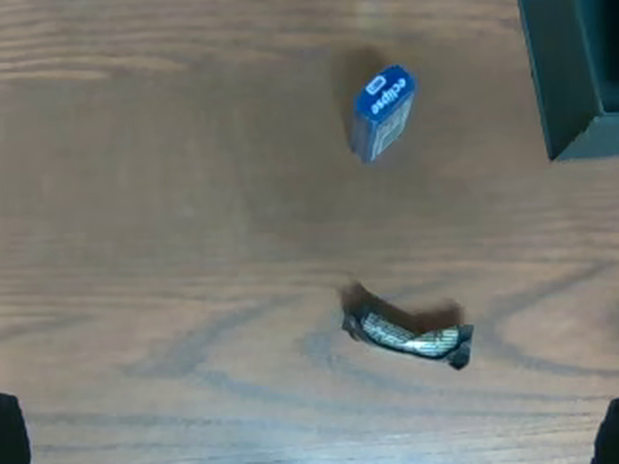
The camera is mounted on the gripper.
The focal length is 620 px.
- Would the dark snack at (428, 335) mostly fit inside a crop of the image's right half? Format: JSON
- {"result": "yes"}
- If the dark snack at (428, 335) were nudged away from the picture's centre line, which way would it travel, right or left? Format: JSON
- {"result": "right"}
